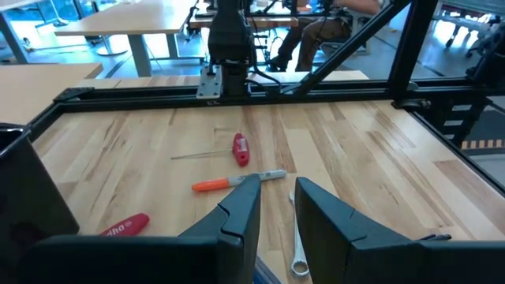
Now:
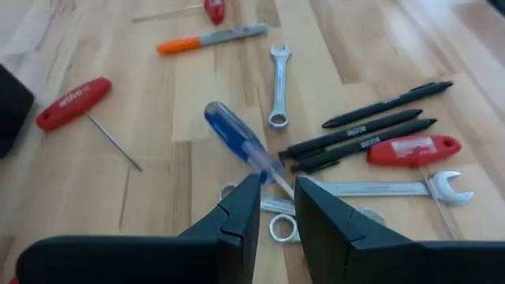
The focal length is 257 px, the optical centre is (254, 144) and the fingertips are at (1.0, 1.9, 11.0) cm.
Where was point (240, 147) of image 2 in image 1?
out of view
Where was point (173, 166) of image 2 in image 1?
out of view
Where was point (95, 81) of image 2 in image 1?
[136, 217]
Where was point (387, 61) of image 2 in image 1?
[389, 208]
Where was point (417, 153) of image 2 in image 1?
out of view
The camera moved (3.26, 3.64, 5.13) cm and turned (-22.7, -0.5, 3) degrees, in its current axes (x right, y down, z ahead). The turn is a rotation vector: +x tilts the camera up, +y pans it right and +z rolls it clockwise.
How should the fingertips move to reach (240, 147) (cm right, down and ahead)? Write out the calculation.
In image 1: out of view, so can't triangulate
Depth by eye ≈ 22.5 cm
Right of the camera = (x - centre x) · depth / focal length = (240 - 254) · 22.5 / 257 = -1.2 cm
Down from the camera = (y - centre y) · depth / focal length = (147 - 144) · 22.5 / 257 = 0.3 cm
Offset = (right, down, depth) - fingertips = (-1.2, 0.3, 22.5) - (1.0, 1.9, 11.0) = (-2.2, -1.6, 11.5) cm
Is that point where the fingertips would close? no
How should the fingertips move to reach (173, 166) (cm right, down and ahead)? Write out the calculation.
In image 1: out of view, so can't triangulate
Depth by eye ≈ 22.7 cm
Right of the camera = (x - centre x) · depth / focal length = (173 - 254) · 22.7 / 257 = -7.2 cm
Down from the camera = (y - centre y) · depth / focal length = (166 - 144) · 22.7 / 257 = 1.9 cm
Offset = (right, down, depth) - fingertips = (-7.2, 1.9, 22.7) - (1.0, 1.9, 11.0) = (-8.2, 0.0, 11.7) cm
Is that point where the fingertips would close? no
